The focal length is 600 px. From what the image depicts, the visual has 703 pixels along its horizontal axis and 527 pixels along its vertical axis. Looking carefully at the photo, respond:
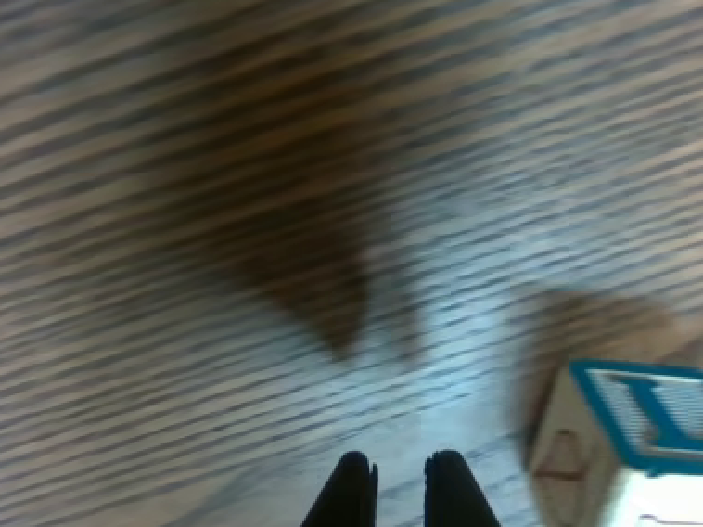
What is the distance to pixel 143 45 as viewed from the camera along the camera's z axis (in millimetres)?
88

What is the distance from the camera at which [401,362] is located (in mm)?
110

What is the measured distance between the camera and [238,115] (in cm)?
9.2

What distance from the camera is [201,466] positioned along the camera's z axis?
0.393 feet

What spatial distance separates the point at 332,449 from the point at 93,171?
6.6cm

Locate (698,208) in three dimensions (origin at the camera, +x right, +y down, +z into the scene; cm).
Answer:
(5.9, -0.9, 9.8)

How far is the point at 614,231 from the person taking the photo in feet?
0.327

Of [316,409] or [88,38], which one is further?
[316,409]

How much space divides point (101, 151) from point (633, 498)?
9.5 centimetres

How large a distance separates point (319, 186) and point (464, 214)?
0.078 ft

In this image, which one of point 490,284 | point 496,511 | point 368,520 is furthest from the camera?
point 496,511

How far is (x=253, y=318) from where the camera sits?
0.347 ft

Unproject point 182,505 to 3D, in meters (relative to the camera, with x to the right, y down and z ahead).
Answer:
(-0.034, 0.049, 0.124)

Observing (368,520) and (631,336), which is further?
(631,336)

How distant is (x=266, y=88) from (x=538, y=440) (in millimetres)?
82

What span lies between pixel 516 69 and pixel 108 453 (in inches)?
3.98

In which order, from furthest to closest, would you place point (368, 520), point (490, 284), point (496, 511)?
point (496, 511) > point (490, 284) > point (368, 520)

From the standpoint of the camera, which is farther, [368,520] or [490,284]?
[490,284]

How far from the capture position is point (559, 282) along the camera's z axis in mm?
104

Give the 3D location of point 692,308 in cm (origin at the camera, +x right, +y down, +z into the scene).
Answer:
(6.3, 0.8, 10.6)

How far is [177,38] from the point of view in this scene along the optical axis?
0.087m

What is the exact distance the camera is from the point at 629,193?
97 mm
